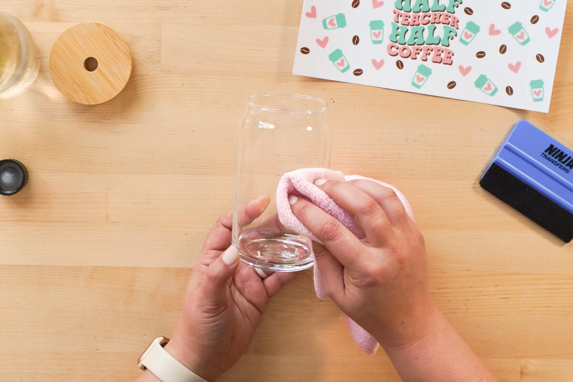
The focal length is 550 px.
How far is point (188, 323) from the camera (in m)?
0.431
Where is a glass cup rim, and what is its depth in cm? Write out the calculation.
Position in the image: (286, 111)
Edges: (246, 100), (327, 106)
Size in the image = sqrt((327 - 246)**2 + (106 - 100)**2) = 81 px
Physical size ~ 6.3 cm
Distance from the camera = focal length * physical size / size in the image = 550 * 6.3 / 81 = 42.8 cm
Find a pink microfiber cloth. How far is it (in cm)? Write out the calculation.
Position in the image: (333, 209)
Edges: (306, 168), (371, 352)
Size in the image = sqrt((371 - 306)**2 + (352 - 168)**2) = 195 px
Physical size ~ 13.1 cm
Distance from the camera = focal length * physical size / size in the image = 550 * 13.1 / 195 = 36.9 cm
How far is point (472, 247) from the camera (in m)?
0.482
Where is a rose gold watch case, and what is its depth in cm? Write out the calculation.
Position in the image: (146, 350)
Edges: (137, 365), (164, 336)
Size in the image = sqrt((164 - 137)**2 + (365 - 336)**2) = 40 px
Physical size ~ 3.2 cm
Distance from the camera = focal length * physical size / size in the image = 550 * 3.2 / 40 = 44.0 cm
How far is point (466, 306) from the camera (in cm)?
48.3
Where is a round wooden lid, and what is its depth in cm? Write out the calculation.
Position in the image: (90, 63)
Edges: (54, 43), (126, 83)
Size in the image = sqrt((126 - 54)**2 + (83 - 43)**2) = 82 px
Physical size ~ 6.9 cm
Distance from the camera = focal length * physical size / size in the image = 550 * 6.9 / 82 = 46.3 cm
